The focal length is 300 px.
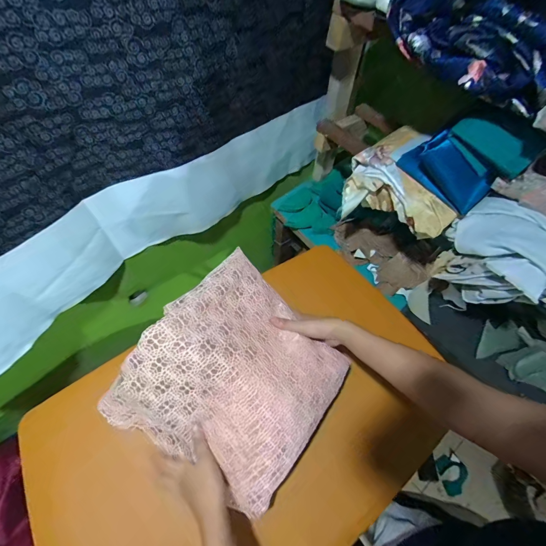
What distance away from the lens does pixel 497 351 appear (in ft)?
2.38

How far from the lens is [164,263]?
3.202ft

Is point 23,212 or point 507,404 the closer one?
point 507,404

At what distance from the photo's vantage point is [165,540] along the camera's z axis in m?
0.57

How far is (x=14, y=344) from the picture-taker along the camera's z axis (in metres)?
0.66

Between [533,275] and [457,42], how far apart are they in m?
0.38

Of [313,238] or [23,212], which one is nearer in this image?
[23,212]

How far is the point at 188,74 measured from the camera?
1.809 feet

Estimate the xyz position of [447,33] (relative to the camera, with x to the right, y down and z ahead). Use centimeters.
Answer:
(25.6, -35.1, 43.3)

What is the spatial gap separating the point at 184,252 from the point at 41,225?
447 mm

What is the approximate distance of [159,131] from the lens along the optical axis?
0.60 meters

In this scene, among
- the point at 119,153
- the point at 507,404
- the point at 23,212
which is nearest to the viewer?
the point at 507,404

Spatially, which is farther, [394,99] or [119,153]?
[394,99]

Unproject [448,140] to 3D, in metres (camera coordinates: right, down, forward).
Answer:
(0.312, -0.236, 0.525)

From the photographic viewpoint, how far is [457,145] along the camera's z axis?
521mm

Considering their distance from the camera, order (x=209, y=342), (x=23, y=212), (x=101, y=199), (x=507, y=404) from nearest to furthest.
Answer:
(x=507, y=404) < (x=209, y=342) < (x=23, y=212) < (x=101, y=199)

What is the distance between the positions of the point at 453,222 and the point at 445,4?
1.135 ft

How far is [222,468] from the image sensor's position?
0.42 metres

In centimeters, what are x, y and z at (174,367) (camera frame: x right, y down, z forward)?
(-13.4, 12.9, 40.1)

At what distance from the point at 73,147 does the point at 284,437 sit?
24.02 inches

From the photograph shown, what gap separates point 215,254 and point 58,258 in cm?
46.1

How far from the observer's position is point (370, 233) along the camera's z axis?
87.8 centimetres

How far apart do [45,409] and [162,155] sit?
55.5 centimetres
